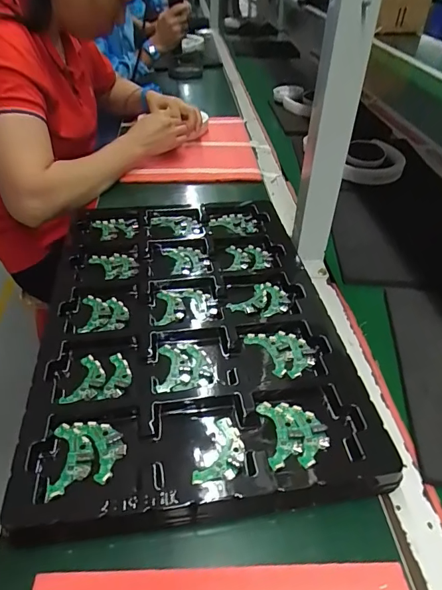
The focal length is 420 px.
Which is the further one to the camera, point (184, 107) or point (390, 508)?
point (184, 107)

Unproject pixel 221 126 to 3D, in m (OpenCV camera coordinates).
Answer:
(0.002, -0.384, 0.960)

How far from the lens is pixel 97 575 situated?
11.47 inches

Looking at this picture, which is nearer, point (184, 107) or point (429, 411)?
point (429, 411)

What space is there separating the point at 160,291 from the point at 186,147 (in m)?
0.47

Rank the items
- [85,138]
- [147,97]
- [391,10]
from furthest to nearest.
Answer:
[391,10], [147,97], [85,138]

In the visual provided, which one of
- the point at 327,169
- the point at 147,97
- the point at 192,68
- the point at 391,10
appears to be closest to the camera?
the point at 327,169

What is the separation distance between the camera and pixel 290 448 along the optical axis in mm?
355

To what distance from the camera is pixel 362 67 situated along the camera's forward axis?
0.44 metres

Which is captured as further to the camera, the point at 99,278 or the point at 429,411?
the point at 99,278

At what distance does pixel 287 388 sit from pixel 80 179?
0.47 m

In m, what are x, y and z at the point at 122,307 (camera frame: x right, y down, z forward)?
(-0.113, 0.015, 0.484)

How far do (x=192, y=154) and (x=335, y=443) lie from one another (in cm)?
69.2

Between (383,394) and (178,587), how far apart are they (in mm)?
257

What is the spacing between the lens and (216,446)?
35.4cm

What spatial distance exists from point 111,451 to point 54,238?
608mm

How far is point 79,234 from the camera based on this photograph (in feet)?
1.91

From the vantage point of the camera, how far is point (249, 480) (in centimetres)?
32.5

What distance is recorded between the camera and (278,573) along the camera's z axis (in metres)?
0.29

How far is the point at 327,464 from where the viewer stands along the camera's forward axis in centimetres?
34.1

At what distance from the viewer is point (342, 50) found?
0.43 meters

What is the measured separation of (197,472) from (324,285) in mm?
313

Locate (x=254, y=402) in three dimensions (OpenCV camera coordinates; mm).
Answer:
(30, 97, 380)
